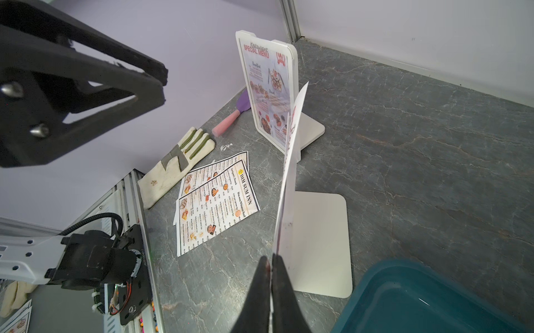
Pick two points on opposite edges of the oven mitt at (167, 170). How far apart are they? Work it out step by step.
True size ≈ 26.0 cm
Edge pixels: (141, 195), (207, 133)
Size in pixels = sqrt((207 - 141)^2 + (195 - 133)^2) = 91 px
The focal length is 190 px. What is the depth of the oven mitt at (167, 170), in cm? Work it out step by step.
Depth = focal length * true size / size in pixels = 190 * 26.0 / 91 = 54.3 cm
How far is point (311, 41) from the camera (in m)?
0.61
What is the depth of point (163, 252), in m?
0.42
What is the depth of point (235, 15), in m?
0.55
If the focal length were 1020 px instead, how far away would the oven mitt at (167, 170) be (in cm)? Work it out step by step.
Depth = focal length * true size / size in pixels = 1020 * 26.0 / 91 = 291.4 cm
